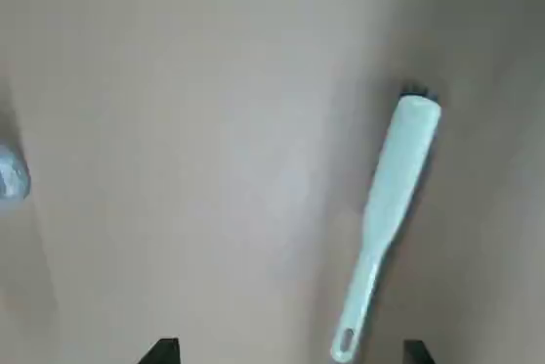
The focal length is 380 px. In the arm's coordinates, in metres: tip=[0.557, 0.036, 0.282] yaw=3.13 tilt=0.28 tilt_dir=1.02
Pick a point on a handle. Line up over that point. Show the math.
Handle: at (344, 348)
Spot straight below the gripper: (348, 177)
Gap right in the picture ~ 0.006 m
Gap up in the picture ~ -0.166 m
Picture right, in the arm's axes = (cos(yaw), sin(yaw)) = (cos(3.13), sin(3.13)) = (-1.000, 0.012)
Picture up, in the arm's axes = (-sin(yaw), cos(yaw)) = (-0.012, -1.000)
Move = gap right * picture right + gap up * picture up = 0.006 * (-1.000, 0.012) + (-0.166) * (-0.012, -1.000) = (-0.004, 0.166) m
Target = tip + move = (0.557, 0.036) + (-0.004, 0.166) = (0.553, 0.202) m
Length of the move = sqrt((-0.004)**2 + 0.166**2) = 0.166 m
Lined up to begin with (within 0.02 m)? 0.166 >= 0.02, so no
